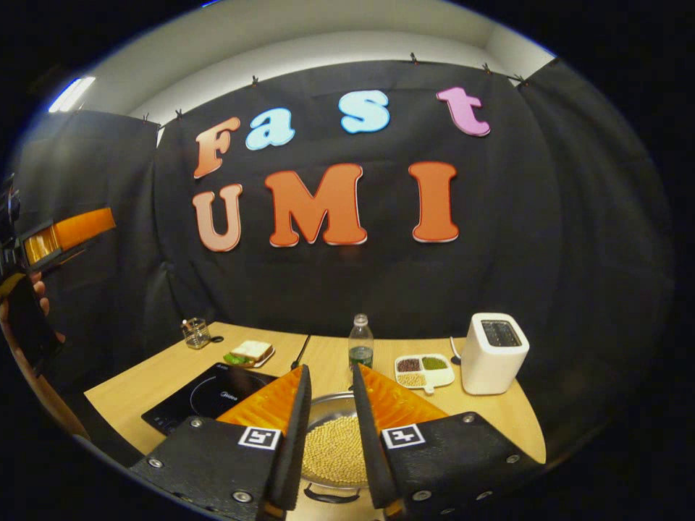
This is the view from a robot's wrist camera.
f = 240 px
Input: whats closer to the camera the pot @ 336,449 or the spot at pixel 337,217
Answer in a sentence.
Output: For the pot @ 336,449 versus the spot at pixel 337,217, closer to the camera is the pot @ 336,449.
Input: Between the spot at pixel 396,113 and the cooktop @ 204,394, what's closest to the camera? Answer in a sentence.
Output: Looking at the spot at pixel 396,113 and the cooktop @ 204,394, the camera sits closer to the cooktop @ 204,394.
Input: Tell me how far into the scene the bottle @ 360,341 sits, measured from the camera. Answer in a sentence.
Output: The bottle @ 360,341 appears at a camera distance of 47.5 cm.
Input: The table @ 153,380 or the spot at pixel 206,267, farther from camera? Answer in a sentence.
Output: Checking the table @ 153,380 against the spot at pixel 206,267, the farther from the camera turns out to be the spot at pixel 206,267.
